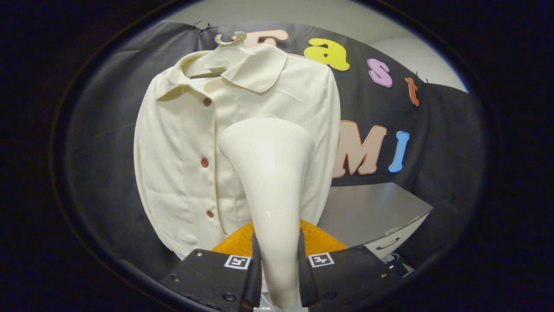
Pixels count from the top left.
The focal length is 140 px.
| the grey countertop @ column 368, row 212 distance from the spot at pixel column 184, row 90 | 54.6 cm |
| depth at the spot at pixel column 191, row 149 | 18.5 cm |
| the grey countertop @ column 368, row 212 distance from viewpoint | 34.1 cm |
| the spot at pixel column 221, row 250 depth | 7.5 cm |
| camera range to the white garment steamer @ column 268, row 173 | 11.4 cm |
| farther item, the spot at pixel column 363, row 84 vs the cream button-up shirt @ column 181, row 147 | the spot at pixel column 363, row 84 |
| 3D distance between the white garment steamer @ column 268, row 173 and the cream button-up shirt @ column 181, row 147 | 16.7 cm |
